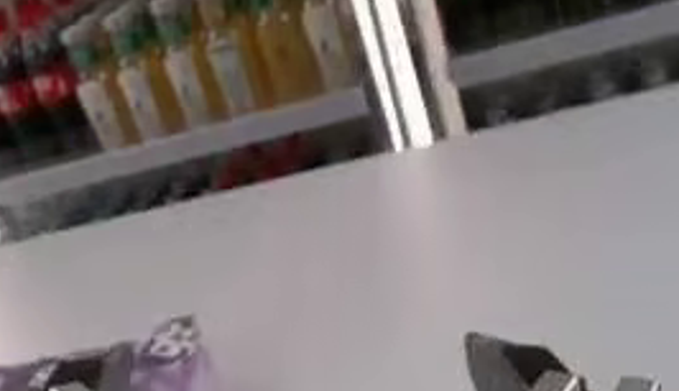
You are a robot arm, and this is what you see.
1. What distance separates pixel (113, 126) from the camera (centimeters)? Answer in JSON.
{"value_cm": 122.8}
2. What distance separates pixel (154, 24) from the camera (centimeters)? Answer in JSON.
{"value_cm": 120.1}
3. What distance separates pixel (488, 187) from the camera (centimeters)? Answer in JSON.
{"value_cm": 52.1}
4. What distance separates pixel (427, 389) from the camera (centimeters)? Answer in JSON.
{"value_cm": 34.6}
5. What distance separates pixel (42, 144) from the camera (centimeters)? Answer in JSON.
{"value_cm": 127.0}
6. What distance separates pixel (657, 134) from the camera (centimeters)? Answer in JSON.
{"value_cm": 52.1}
